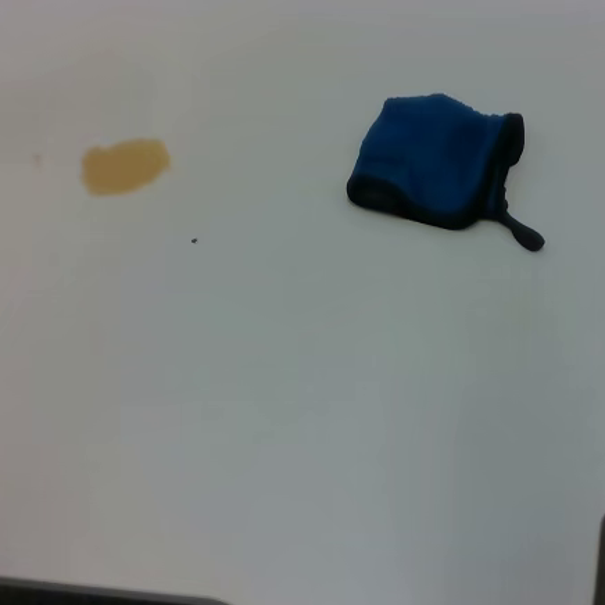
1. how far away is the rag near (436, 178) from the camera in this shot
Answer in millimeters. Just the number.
617
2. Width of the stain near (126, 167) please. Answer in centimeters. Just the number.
6.5
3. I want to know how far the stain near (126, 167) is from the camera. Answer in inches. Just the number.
25.1
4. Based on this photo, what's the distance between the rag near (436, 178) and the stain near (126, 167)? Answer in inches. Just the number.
9.2
